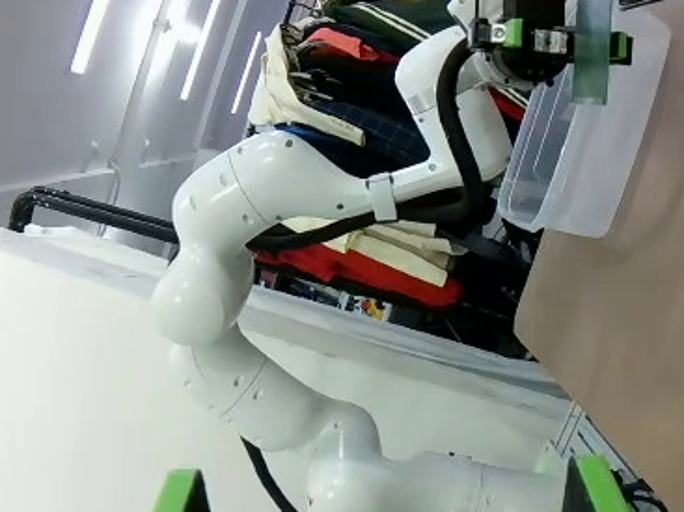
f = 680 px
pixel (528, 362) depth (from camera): 2.44 m
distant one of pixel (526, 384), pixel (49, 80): pixel (49, 80)
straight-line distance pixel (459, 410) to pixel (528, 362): 0.53 m
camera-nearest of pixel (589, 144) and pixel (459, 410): pixel (589, 144)
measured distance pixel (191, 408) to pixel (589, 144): 1.60 m
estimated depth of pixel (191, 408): 2.02 m
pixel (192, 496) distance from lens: 0.14 m
